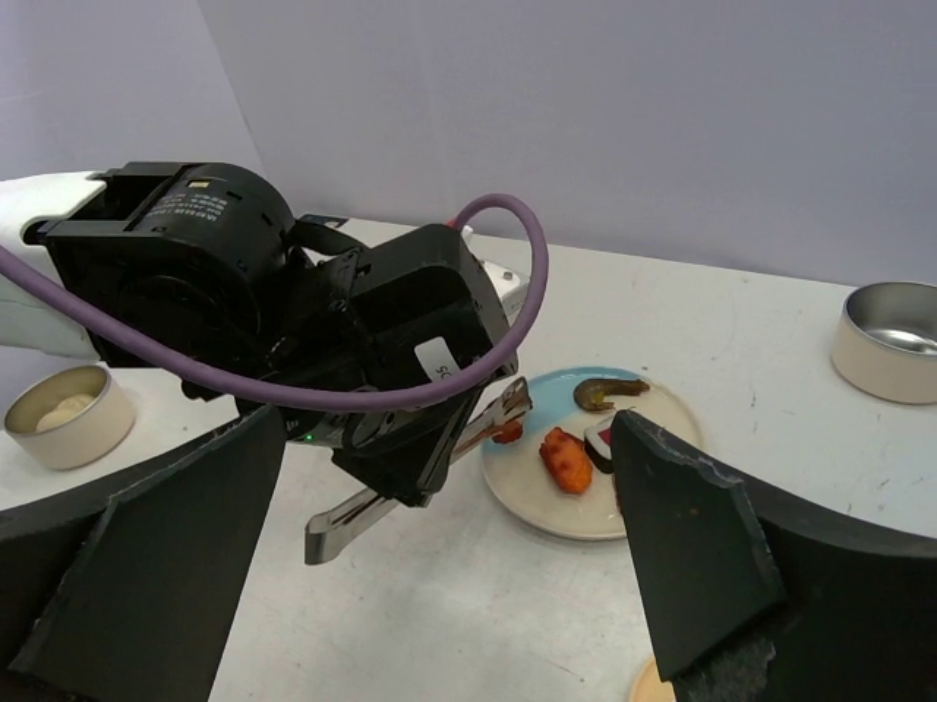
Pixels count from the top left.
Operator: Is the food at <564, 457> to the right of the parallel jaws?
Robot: Yes
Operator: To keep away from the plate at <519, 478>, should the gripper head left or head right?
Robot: Left
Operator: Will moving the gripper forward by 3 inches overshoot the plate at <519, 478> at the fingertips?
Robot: No
